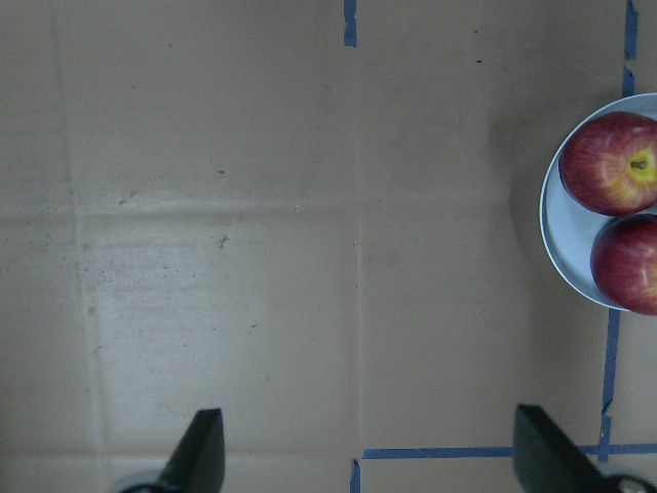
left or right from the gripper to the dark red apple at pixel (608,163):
right
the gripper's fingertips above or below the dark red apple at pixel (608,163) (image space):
below
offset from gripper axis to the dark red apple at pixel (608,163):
0.185 metres to the right / 0.099 metres up
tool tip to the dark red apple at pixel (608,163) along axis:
0.194 metres
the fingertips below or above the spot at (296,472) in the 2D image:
above
